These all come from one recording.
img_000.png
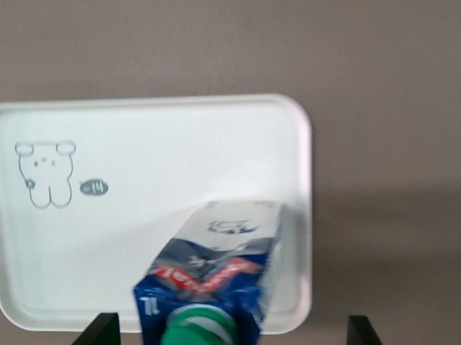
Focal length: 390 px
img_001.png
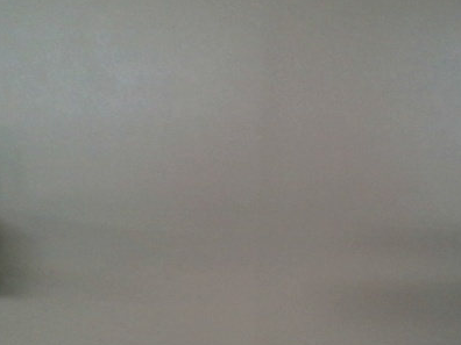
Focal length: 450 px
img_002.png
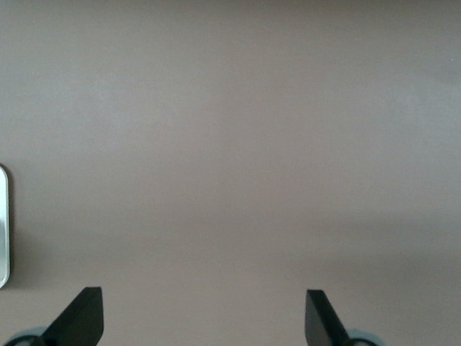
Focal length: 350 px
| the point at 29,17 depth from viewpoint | 55 cm |
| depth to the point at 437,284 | 54 cm |
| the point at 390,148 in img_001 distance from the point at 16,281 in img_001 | 50 cm |
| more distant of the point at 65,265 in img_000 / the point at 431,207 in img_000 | the point at 65,265 in img_000 |
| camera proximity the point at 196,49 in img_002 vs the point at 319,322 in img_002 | the point at 319,322 in img_002 |
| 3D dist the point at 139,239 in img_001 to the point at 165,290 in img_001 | 7 cm |
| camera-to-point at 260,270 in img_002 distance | 56 cm |
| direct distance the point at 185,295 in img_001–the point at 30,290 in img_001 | 20 cm |
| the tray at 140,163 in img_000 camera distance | 36 cm |
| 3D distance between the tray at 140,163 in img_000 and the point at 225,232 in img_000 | 14 cm |
